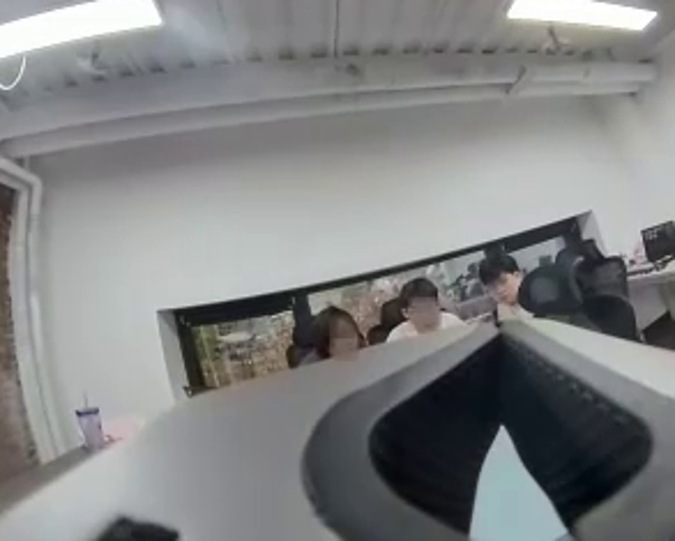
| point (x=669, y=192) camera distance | 2.0 meters |
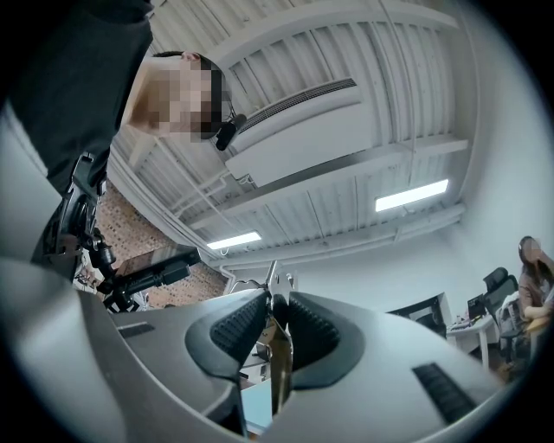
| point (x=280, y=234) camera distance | 2.6 meters |
